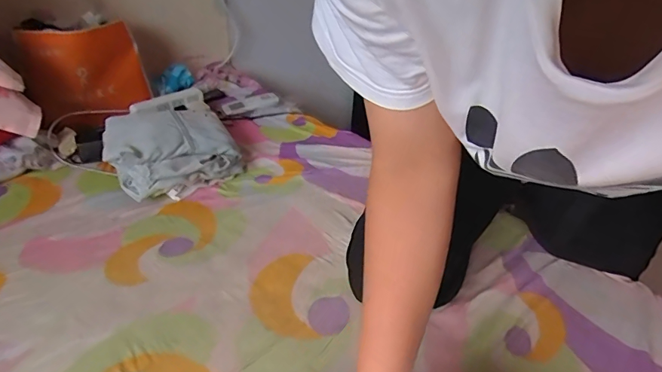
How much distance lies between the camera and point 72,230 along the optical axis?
2.562ft

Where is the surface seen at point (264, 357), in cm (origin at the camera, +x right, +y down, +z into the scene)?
(-9.2, 23.6, 58.8)

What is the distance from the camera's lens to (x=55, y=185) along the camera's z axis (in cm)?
89.7

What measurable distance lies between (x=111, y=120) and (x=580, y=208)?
3.013ft

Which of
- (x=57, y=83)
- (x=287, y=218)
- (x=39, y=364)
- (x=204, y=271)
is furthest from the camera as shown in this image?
(x=57, y=83)

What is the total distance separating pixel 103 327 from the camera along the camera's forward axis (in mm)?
616

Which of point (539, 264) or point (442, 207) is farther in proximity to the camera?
point (539, 264)

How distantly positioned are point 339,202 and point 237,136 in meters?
0.378

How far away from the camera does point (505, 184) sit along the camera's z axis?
2.161 ft

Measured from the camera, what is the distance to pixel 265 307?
649 millimetres

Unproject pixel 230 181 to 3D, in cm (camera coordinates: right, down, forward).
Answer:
(-21.9, -1.1, 93.1)

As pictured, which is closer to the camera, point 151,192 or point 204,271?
point 204,271

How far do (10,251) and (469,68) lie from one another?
2.603ft

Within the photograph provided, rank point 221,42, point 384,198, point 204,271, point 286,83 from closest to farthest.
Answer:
point 384,198, point 204,271, point 221,42, point 286,83

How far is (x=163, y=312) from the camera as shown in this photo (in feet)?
2.062

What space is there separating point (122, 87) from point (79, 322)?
67.5 cm

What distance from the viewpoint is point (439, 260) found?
410 mm

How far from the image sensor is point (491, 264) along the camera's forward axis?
2.354ft

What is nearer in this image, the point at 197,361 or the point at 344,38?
the point at 344,38

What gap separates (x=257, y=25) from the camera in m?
1.440

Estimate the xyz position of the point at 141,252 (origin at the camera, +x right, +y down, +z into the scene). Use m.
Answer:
(-0.330, 0.116, 0.744)

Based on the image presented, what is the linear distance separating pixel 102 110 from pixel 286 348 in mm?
790

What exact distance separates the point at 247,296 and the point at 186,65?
0.841 metres
